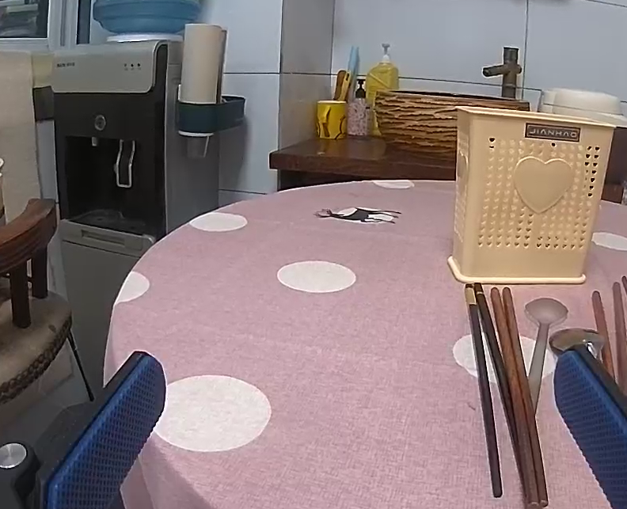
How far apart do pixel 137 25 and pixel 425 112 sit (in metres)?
0.671

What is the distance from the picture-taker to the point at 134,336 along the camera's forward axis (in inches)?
13.02

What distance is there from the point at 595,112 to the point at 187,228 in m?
0.791

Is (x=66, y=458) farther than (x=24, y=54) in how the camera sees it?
No

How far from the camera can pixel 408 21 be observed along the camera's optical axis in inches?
51.70

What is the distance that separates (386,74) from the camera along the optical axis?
52.23 inches

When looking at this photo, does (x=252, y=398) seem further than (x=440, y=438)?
Yes

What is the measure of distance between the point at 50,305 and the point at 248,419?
469 mm

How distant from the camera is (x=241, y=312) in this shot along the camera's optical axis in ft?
1.225

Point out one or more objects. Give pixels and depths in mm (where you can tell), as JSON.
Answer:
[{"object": "water dispenser", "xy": [120, 127]}, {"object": "round pink polka-dot table", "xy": [326, 396], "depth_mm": 277}, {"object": "cream perforated utensil holder", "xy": [526, 198], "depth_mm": 391}]

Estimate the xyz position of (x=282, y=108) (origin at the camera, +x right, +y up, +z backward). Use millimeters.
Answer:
(-79, 353, -1140)

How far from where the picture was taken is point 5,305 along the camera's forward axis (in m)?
0.538

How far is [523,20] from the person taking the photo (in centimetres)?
120.5

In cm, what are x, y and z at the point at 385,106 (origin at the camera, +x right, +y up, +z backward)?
(16.3, 33.8, -106.7)

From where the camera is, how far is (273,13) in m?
1.045

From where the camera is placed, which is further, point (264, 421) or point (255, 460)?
point (264, 421)

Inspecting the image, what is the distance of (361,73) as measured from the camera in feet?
4.616

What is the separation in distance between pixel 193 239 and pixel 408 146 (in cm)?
68.6
